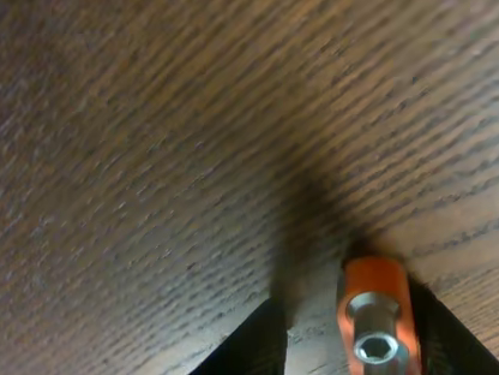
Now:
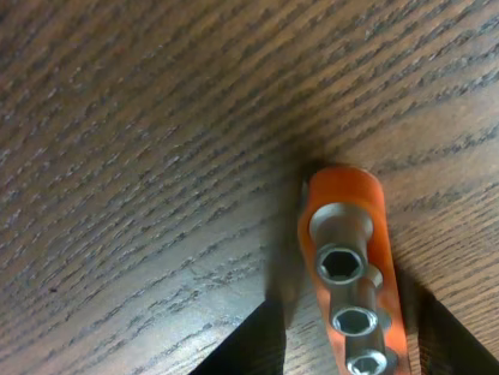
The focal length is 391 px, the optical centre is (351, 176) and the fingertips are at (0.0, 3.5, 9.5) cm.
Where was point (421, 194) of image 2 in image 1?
[425, 279]
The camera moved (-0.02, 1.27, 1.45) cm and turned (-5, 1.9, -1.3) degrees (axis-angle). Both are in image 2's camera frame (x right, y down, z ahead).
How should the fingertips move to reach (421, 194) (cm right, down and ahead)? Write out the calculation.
In image 1: (425, 279)
Lens distortion: small
Without the rotation = (425, 279) rotated by (5, -1.9, 1.3) degrees = (408, 244)
Parallax in y = 244 - 194 = 50 px
Pixels from centre = 244 - 176 = 68 px
Depth = (focal length * move down - pixels from centre * move ahead) / parallax = (391 * 1.27 - 68 * 1.45) / 50 = (496.57 - 98.6) / 50 = 397.97 / 50 = 8.0 cm
Right of the camera = (x - centre x) * depth / focal length = (421 - 351) * 8.0 / 391 = 1.4 cm
Down from the camera = (y - centre y) * depth / focal length = (194 - 176) * 8.0 / 391 = 0.4 cm
Offset = (right, down, depth) - fingertips = (1.4, 0.4, 8.0) - (0.0, 3.5, 9.5) = (1.4, -3.1, -1.5) cm
Between the fingers? no
